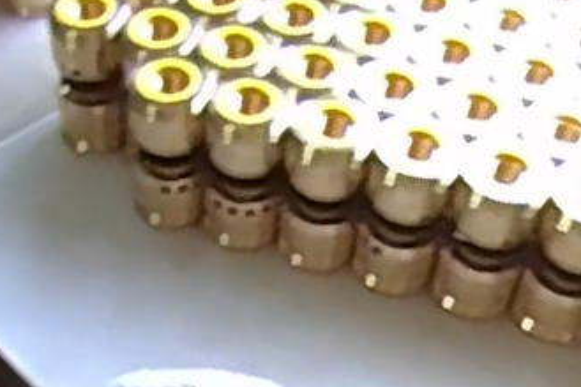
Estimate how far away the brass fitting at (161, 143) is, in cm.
59.2
